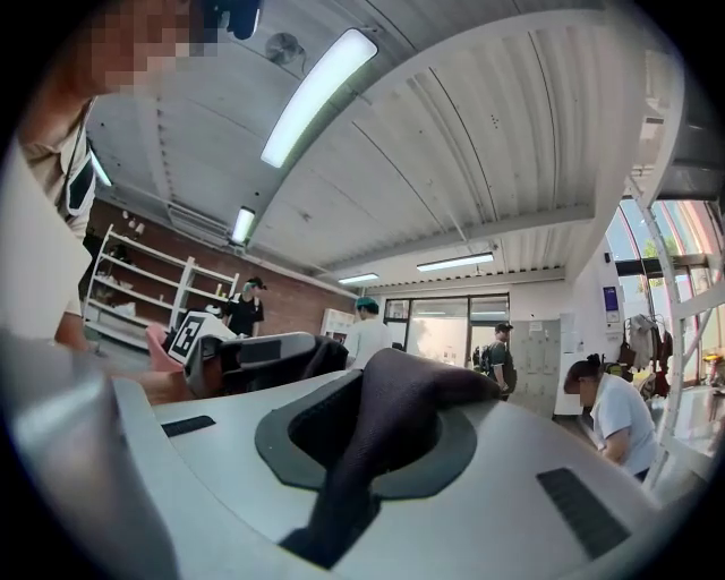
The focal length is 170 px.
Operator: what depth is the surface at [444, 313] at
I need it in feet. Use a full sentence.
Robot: The camera sees the surface at [444, 313] at a depth of 14.0 feet.
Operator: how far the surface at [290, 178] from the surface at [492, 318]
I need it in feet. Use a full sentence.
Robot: In the real scene, the surface at [290, 178] and the surface at [492, 318] are separated by 14.7 feet, point to point.
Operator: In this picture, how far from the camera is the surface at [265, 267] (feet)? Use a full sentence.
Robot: The surface at [265, 267] sits 13.4 feet from the camera.
